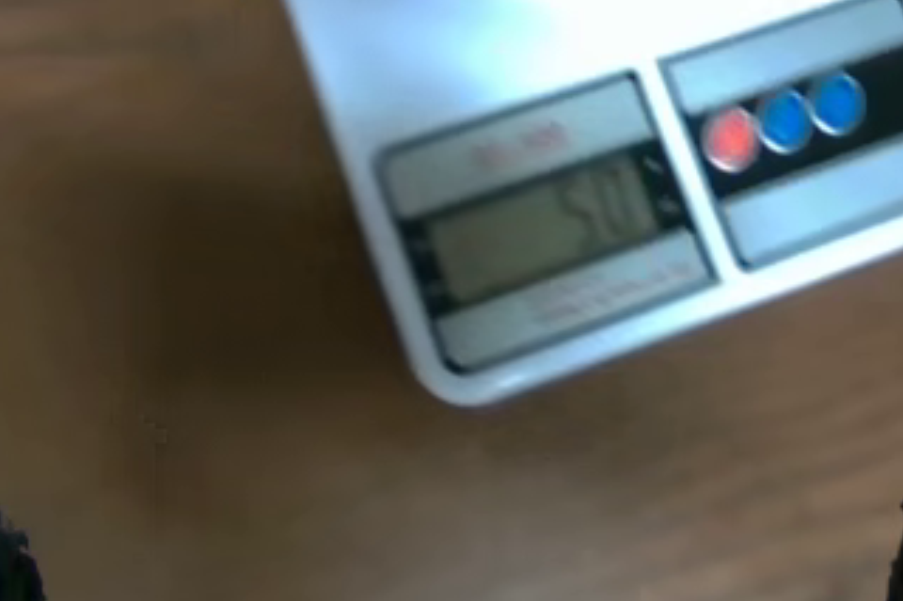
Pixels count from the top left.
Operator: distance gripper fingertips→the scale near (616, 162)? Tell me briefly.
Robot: It's 14.0 cm.
